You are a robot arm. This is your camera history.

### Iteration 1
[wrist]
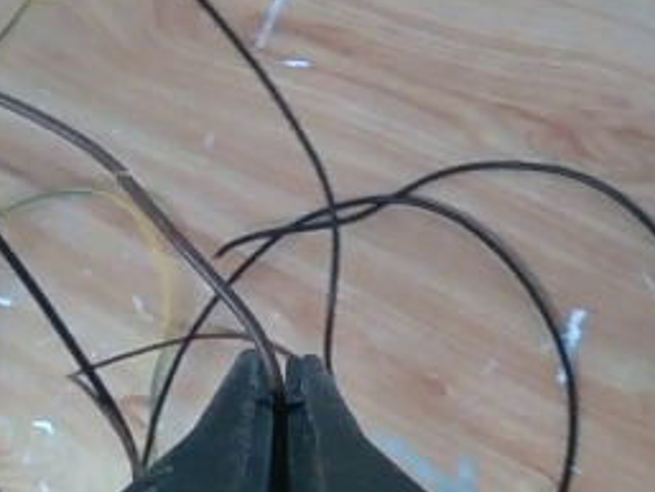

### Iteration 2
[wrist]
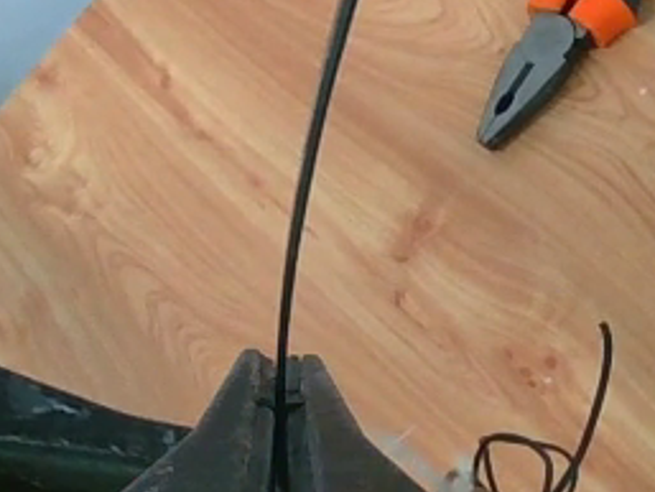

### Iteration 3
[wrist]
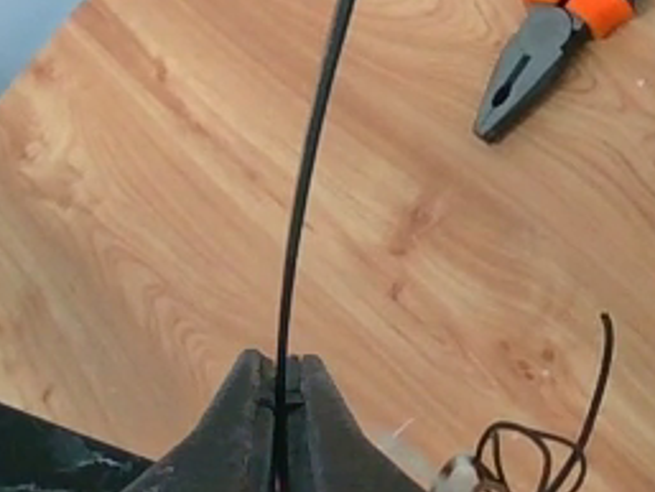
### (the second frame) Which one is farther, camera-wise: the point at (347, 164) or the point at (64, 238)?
the point at (64, 238)

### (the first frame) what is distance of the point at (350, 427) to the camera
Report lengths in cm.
11 centimetres from the camera.

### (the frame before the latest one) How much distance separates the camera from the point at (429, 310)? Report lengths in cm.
The camera is 44 centimetres from the point at (429, 310).

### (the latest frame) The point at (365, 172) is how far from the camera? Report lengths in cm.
Close to 49 centimetres.

